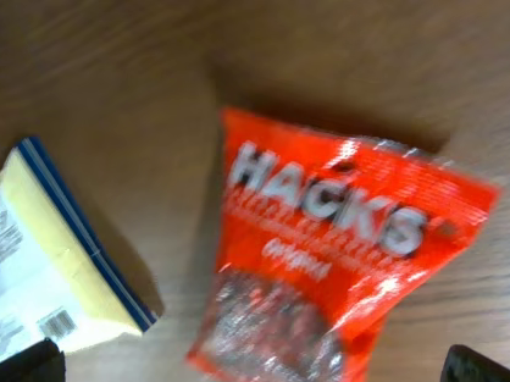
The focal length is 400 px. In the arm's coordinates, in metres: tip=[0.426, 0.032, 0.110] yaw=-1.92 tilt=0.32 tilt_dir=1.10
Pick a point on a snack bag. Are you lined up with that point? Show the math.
Snack bag: at (350, 217)
Where the gripper would land: (315, 228)
Error right in the picture ≈ 0.014 m
Error up in the picture ≈ 0.006 m
Picture right, in the arm's axes = (cos(yaw), sin(yaw)) = (cos(-1.92), sin(-1.92)) = (-0.342, -0.940)
Picture up, in the arm's axes = (-sin(yaw), cos(yaw)) = (0.940, -0.342)
Move = error right × picture right + error up × picture up = 0.014 × (-0.342, -0.940) + 0.006 × (0.940, -0.342) = (0.001, -0.015) m
Target = tip + move = (0.426, 0.032) + (0.001, -0.015) = (0.427, 0.017) m
Length of the move = √(0.001² + (-0.015)²) = 0.015 m
Lined up (within 0.02 m)? 0.015 < 0.02, so yes
